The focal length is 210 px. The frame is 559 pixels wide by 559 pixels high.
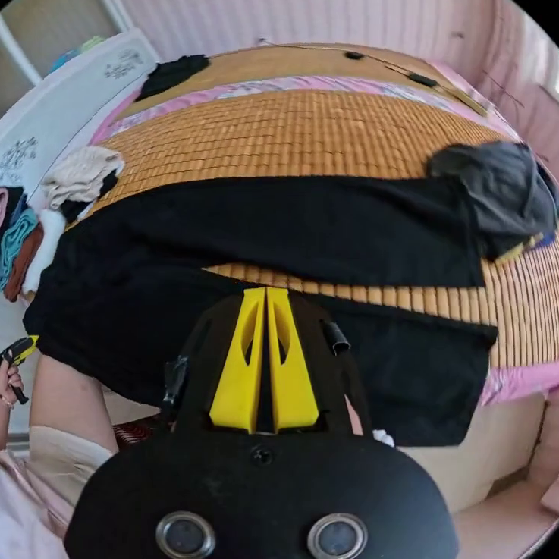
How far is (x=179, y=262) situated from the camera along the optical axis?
37.3 centimetres

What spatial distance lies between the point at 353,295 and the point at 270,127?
49.1 centimetres

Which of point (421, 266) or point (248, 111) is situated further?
point (248, 111)

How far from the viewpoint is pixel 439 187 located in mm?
334

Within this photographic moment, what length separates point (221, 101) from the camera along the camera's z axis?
2.042 ft

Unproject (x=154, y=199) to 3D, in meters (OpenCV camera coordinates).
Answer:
(-0.285, -0.189, 0.423)

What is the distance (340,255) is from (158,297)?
318 millimetres

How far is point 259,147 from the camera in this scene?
1.558 ft

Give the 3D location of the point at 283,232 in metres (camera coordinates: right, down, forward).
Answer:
(0.007, -0.079, 0.357)

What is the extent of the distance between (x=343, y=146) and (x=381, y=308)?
1.246 feet

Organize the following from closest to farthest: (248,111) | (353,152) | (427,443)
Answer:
(427,443)
(353,152)
(248,111)

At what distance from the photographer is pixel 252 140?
48.9cm

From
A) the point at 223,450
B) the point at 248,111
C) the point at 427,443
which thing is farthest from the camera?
the point at 248,111

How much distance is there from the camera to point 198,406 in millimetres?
57

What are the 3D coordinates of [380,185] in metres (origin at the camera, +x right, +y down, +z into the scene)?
(0.192, -0.177, 0.361)

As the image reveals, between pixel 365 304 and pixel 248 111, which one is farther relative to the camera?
pixel 248 111

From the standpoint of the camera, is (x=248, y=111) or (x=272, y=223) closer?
(x=272, y=223)

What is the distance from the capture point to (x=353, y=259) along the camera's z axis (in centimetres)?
32.5

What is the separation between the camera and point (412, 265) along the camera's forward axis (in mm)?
310

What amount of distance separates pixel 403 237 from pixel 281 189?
237 mm

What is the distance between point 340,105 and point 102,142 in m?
1.098

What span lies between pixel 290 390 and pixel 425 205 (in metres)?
0.412

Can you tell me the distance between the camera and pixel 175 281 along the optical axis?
350 mm
